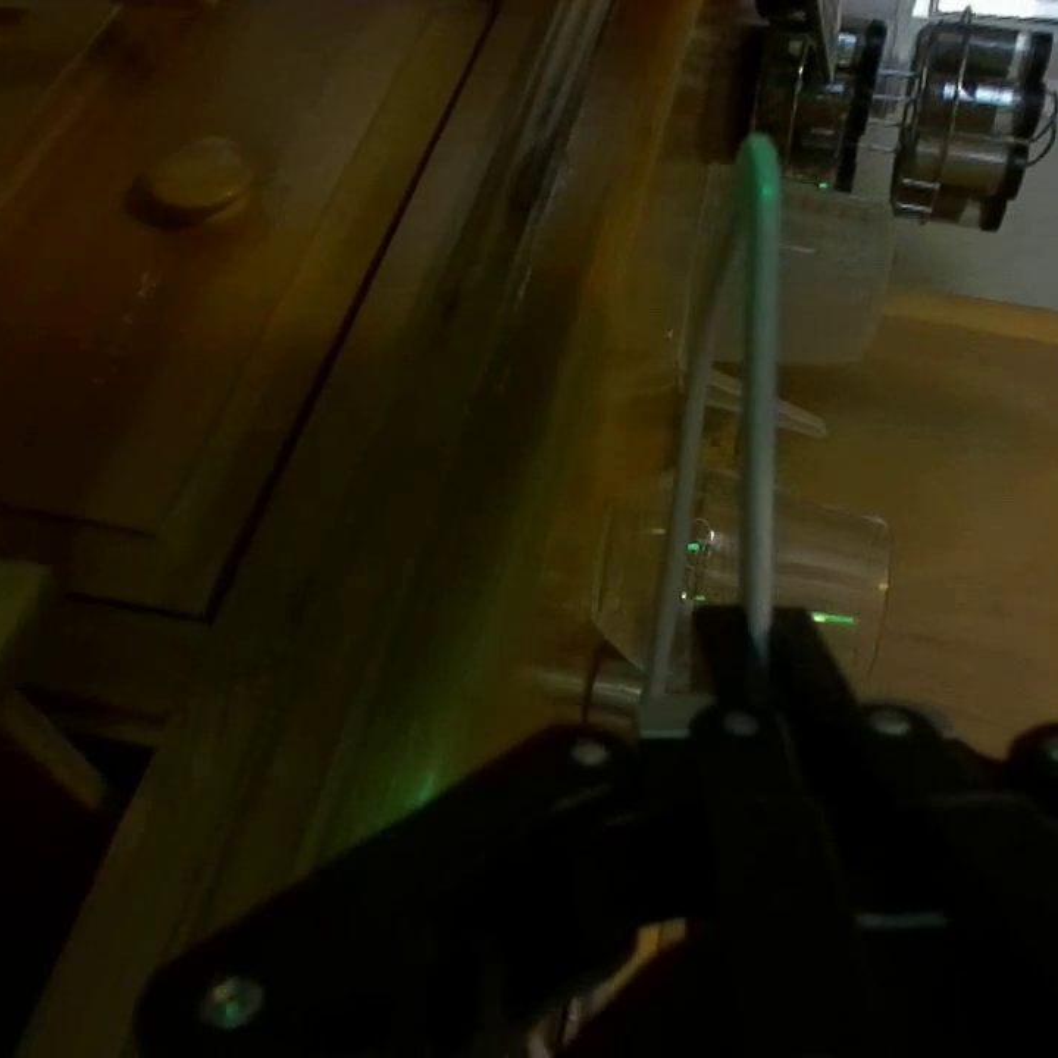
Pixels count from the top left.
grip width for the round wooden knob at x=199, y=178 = 4.3cm.
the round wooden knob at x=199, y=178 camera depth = 45.1cm.
